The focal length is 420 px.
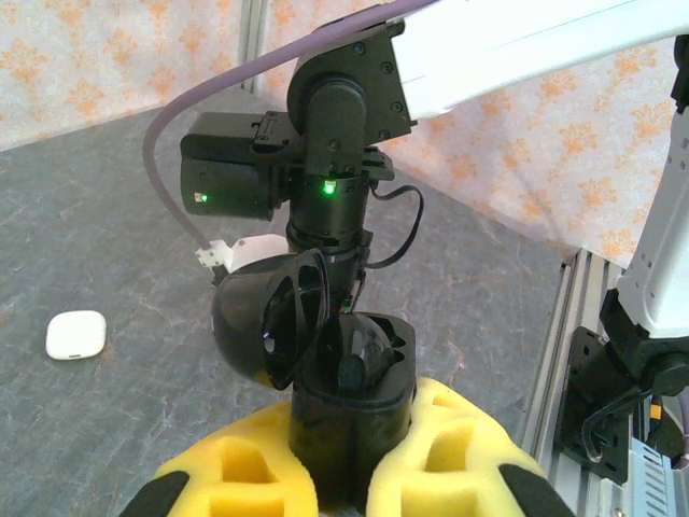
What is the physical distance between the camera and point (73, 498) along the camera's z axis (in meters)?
0.30

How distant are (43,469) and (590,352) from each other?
573mm

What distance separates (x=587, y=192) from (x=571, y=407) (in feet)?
1.25

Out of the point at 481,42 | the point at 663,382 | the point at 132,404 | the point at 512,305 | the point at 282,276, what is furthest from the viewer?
the point at 512,305

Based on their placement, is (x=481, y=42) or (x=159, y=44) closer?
(x=481, y=42)

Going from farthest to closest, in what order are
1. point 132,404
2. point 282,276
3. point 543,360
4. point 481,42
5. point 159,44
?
1. point 159,44
2. point 543,360
3. point 132,404
4. point 481,42
5. point 282,276

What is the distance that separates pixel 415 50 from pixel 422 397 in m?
0.20

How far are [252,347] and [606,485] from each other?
0.48 m

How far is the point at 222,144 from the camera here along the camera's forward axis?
0.883 ft

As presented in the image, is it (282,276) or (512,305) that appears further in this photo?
(512,305)

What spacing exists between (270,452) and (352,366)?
0.063ft

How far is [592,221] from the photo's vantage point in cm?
69.5

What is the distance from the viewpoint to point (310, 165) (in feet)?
0.83

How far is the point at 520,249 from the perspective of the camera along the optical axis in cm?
67.6

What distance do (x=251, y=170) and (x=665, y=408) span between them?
1.783 ft

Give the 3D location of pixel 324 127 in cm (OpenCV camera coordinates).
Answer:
(-0.8, -7.3, 23.4)

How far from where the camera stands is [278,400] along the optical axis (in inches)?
15.31

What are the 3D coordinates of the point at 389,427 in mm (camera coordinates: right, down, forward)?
(8, 25, 64)

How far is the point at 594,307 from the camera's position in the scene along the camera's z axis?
1.997 feet

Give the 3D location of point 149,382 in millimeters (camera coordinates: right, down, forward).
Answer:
(-167, 109, 371)

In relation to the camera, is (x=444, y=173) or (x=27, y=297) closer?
(x=27, y=297)

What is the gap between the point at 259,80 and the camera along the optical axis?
888 millimetres

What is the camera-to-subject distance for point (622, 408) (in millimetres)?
437
